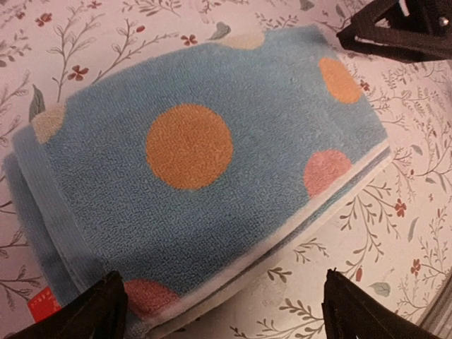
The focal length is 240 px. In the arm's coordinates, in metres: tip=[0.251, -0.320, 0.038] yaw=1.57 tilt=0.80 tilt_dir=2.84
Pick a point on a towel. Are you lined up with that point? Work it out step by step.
Towel: pixel (184, 171)
Going straight down, the gripper lands at: (216, 282)
Offset right in the picture ~ -0.017 m
Offset up in the picture ~ 0.054 m
Picture right, in the arm's axes = (cos(yaw), sin(yaw)) = (cos(1.57), sin(1.57)) = (0.001, 1.000)
Picture up, in the arm's axes = (-sin(yaw), cos(yaw)) = (-1.000, 0.001)
Move = offset right * picture right + offset up * picture up = -0.017 * (0.001, 1.000) + 0.054 * (-1.000, 0.001) = (-0.054, -0.017) m
New position = tip + move = (0.251, -0.320) + (-0.054, -0.017) = (0.197, -0.337) m
Distance to move = sqrt((-0.054)**2 + (-0.017)**2) = 0.057 m
Lined up (within 0.02 m)? 0.057 >= 0.02, so no
